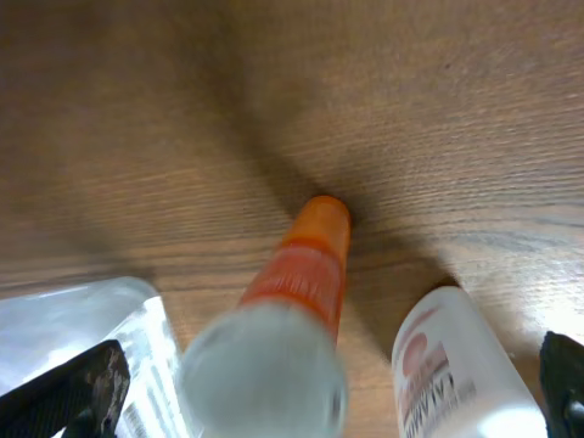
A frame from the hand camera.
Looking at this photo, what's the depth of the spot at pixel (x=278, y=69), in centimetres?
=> 19.1 centimetres.
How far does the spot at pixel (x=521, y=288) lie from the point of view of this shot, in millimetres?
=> 197 millimetres.
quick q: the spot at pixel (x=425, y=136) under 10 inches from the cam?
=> Yes.
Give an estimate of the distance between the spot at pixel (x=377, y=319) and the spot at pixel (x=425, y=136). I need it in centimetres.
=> 10.0 centimetres.
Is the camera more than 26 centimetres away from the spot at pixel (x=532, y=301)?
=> No.
